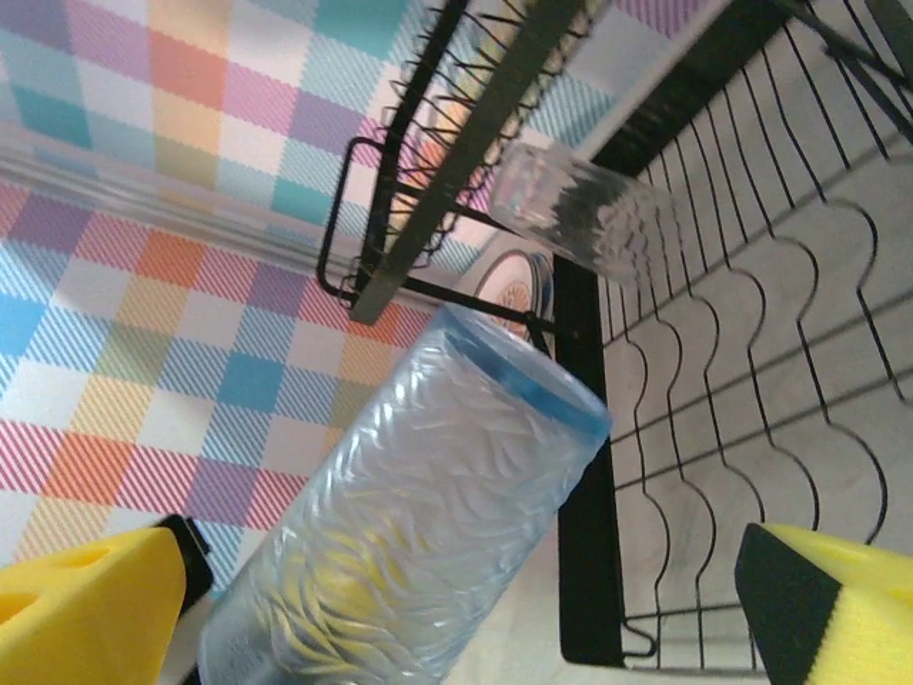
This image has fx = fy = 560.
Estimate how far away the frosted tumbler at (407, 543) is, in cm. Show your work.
True size ≈ 6.8 cm
Edge pixels: (314, 473), (491, 607)
Apparent size = √((491 − 314)² + (607 − 473)²) = 222 px
Distance from the camera = focal length × true size ÷ apparent size = 560 × 6.8 ÷ 222 = 17.2 cm
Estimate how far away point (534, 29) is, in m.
0.205
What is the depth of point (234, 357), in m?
0.897
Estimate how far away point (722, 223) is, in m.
0.400
